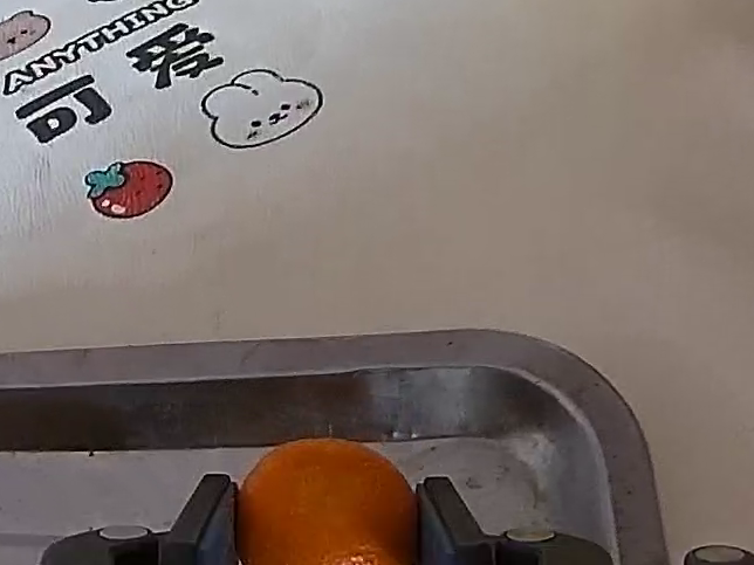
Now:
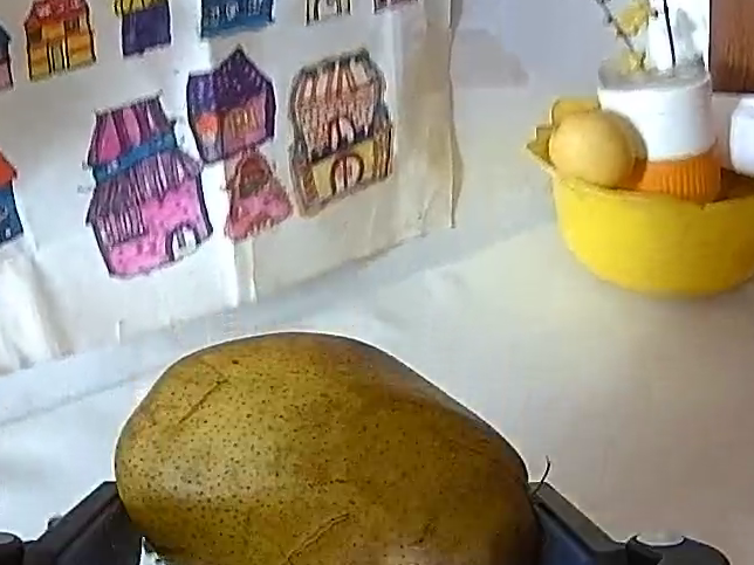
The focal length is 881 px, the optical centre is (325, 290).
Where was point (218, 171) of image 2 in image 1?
out of view
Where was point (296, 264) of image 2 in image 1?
out of view
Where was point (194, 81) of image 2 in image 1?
out of view
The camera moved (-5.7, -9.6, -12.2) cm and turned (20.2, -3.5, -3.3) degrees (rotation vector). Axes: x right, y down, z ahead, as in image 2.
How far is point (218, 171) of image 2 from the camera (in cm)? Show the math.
Match in image 1: out of view, so can't triangulate
Estimated depth ≈ 55.9 cm
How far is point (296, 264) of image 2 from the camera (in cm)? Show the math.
Match in image 1: out of view, so can't triangulate
Estimated depth ≈ 61.4 cm
